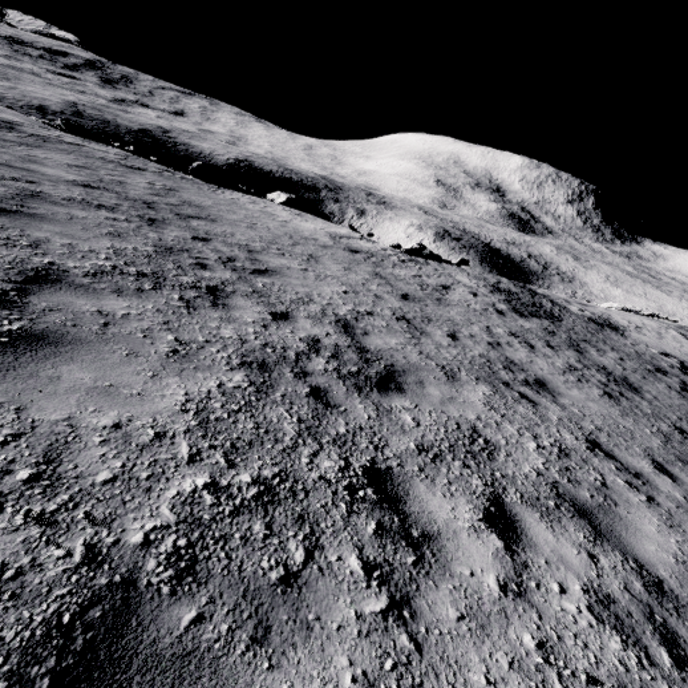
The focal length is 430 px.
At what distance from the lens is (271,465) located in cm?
297

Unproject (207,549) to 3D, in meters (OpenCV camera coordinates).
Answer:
(-0.70, 1.06, 2.13)

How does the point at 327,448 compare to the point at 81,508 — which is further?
the point at 327,448

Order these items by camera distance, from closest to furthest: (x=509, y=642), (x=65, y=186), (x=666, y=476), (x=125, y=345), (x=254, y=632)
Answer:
(x=254, y=632) → (x=509, y=642) → (x=125, y=345) → (x=666, y=476) → (x=65, y=186)

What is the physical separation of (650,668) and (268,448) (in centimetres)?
272

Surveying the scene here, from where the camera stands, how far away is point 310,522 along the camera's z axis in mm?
2593

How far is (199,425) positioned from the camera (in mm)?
3065

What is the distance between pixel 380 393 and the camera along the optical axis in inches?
197

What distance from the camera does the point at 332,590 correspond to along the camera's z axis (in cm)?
219

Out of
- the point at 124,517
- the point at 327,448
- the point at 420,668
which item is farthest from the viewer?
the point at 327,448

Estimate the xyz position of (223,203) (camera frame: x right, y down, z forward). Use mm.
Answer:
(-4205, -4846, 14917)

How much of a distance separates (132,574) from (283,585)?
724 mm

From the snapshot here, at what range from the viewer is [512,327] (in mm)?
12137

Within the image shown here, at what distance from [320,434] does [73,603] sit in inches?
86.1

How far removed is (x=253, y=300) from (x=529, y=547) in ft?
16.0

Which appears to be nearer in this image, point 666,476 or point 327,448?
point 327,448

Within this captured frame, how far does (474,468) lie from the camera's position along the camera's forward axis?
13.4ft

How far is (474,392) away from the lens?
6.26m

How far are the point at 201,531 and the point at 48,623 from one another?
2.49 ft

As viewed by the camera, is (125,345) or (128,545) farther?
(125,345)

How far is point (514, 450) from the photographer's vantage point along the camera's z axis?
15.7 feet

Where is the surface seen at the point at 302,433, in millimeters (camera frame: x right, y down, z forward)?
(-354, 757, 3521)

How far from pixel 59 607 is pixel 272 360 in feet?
10.6
